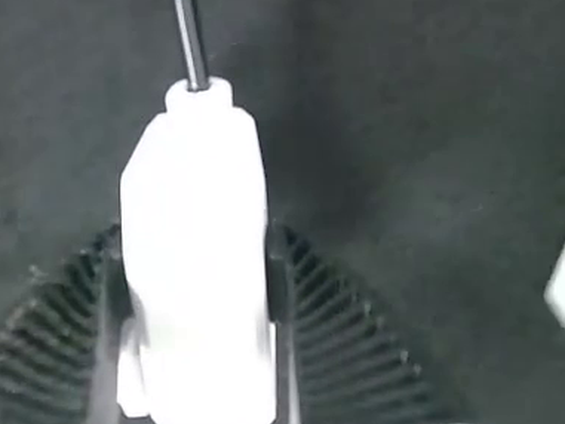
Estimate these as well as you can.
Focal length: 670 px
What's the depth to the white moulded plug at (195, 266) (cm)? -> 11 cm.
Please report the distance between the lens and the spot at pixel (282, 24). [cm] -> 12 cm.
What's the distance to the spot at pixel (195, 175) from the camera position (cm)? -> 11 cm.
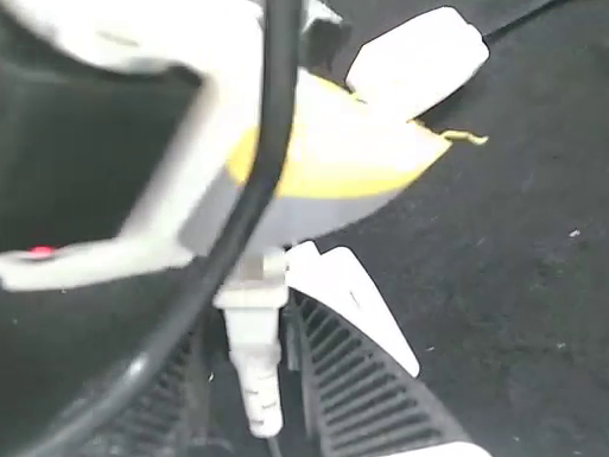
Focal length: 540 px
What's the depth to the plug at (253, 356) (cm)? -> 12 cm.
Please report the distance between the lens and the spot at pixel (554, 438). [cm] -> 19 cm.
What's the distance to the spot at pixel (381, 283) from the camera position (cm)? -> 19 cm.
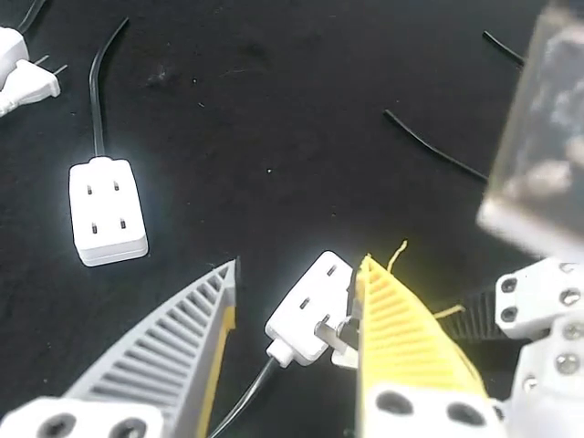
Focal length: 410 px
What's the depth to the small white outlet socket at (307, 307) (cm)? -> 18 cm.
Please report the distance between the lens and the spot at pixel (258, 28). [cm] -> 34 cm.
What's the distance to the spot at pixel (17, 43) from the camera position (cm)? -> 24 cm.
